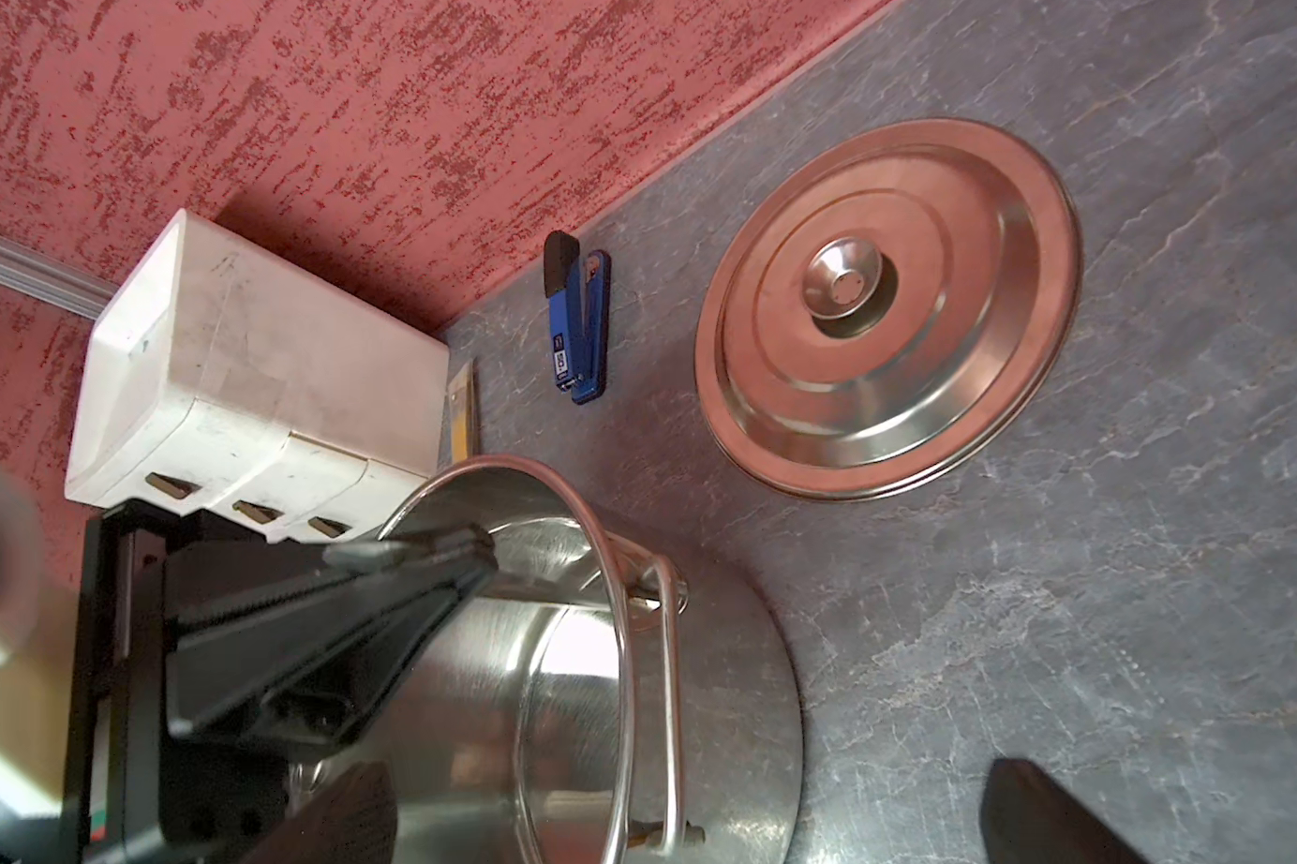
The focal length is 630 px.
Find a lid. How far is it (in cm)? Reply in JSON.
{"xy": [892, 294], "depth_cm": 40.1}
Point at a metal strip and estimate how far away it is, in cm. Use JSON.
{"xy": [11, 267], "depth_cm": 67.3}
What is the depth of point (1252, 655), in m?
0.26
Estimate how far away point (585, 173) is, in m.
0.66
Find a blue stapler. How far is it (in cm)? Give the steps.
Position in the image: (573, 271)
Edge pixels: (576, 239), (576, 402)
Span in pixels = 402 - 239 = 163 px
Real span ≈ 14.9 cm
Depth = focal length · real span / span in pixels = 630 · 14.9 / 163 = 57.6 cm
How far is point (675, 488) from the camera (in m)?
0.49
